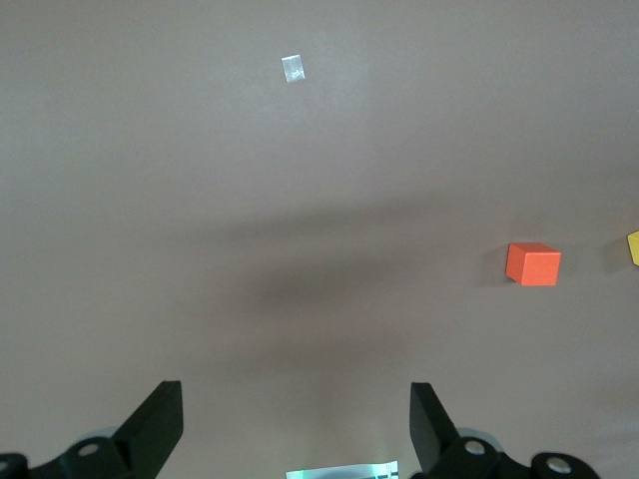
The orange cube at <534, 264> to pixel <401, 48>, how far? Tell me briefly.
Measured point to point, the orange cube at <534, 264> and pixel <401, 48> are 33.9 cm apart.
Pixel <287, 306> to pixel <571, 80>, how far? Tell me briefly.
Measured point to point, pixel <287, 306> and pixel <571, 80> are 49.9 cm apart.
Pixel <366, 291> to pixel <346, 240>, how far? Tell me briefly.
Measured point to point, pixel <366, 291> and pixel <346, 240> are 8.5 cm apart.
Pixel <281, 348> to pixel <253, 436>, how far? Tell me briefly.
Measured point to point, pixel <281, 348> and pixel <253, 436> are 17.2 cm apart.
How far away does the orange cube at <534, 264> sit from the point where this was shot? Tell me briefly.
Measured from the camera, the orange cube at <534, 264> is 52.8 cm away.
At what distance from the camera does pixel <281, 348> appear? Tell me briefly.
The camera sees pixel <281, 348> at a depth of 59.9 cm.
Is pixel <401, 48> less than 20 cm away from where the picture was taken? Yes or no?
no
